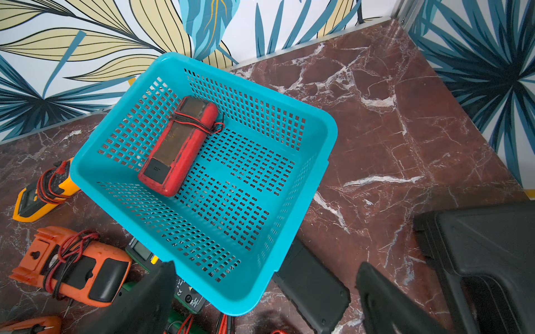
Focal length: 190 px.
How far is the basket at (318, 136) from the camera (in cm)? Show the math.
Actual size ≈ 26.4 cm
Opposite edges: (152, 252), (255, 83)
Size in pixels = sqrt((255 - 152)^2 + (252 - 83)^2) = 198 px
Depth = focal length * actual size / size in pixels = 190 * 26.4 / 198 = 25.3 cm
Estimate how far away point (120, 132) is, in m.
0.338
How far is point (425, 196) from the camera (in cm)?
30.8
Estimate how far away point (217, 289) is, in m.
0.213
